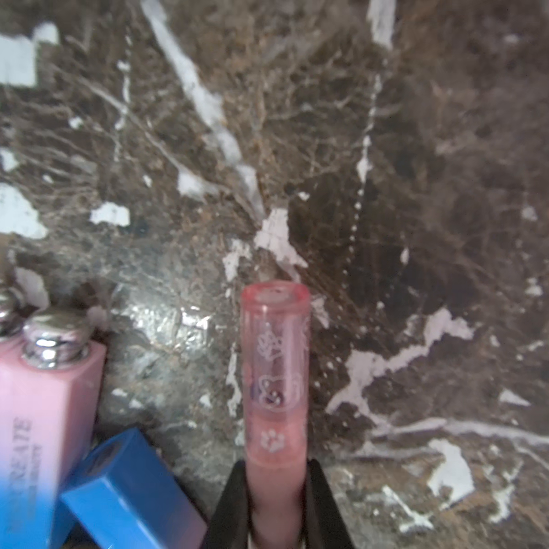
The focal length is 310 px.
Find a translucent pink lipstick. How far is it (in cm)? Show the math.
Pixel: (283, 414)
Edges: (244, 414), (307, 414)
Apparent span = 307 - 244 = 63 px
True span ≈ 1.5 cm
Depth = focal length * true span / apparent span = 310 * 1.5 / 63 = 7.4 cm
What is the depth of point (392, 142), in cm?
8.2
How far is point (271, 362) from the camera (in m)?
0.071
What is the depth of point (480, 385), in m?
0.099
